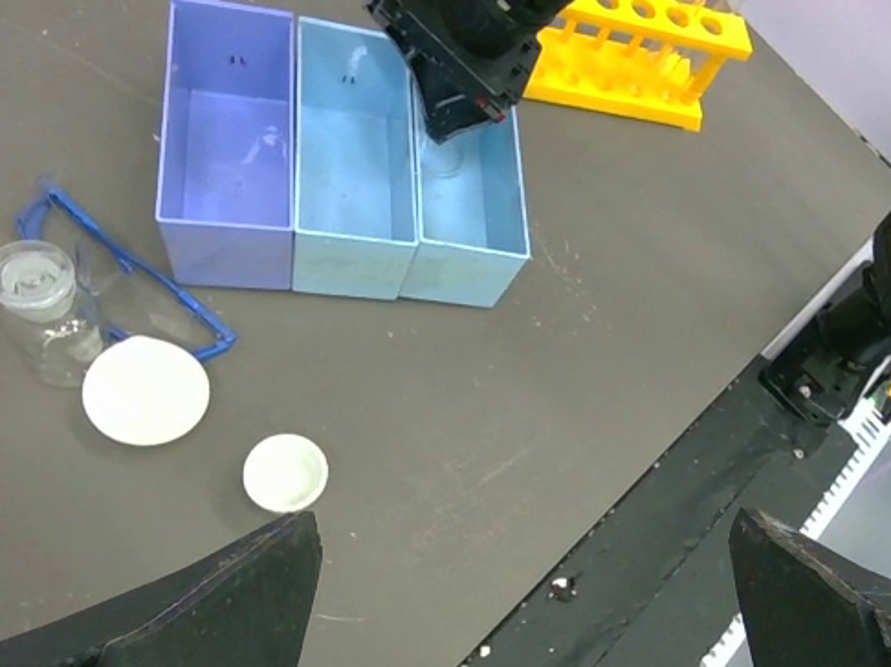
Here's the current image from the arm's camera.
Query: Suppose the robot wants the small white dish seen at (x=147, y=389) to leave its view as fast as possible. Should it rotate the camera right or left?
Result: right
Query: What sign is the blue divided tray seen at (x=224, y=174)'s horizontal offset from centre if rightward counts as positive, negative or positive?
Result: negative
Query: Pushed sideways the short way to the frame's border, which border does the blue divided tray seen at (x=224, y=174) hit, right or left?
Result: left
